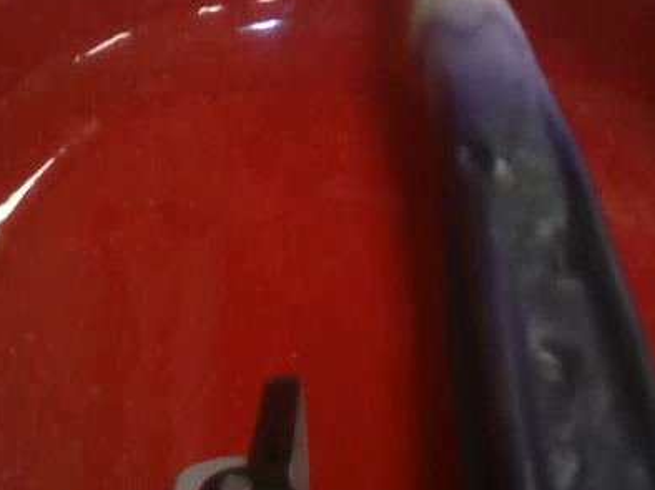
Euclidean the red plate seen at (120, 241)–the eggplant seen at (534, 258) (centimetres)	9.9
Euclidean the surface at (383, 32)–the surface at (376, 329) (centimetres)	8.4
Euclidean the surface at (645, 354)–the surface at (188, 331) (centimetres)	10.2
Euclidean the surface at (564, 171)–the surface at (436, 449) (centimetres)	6.8
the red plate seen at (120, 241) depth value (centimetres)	24.4
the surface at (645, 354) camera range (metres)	0.200
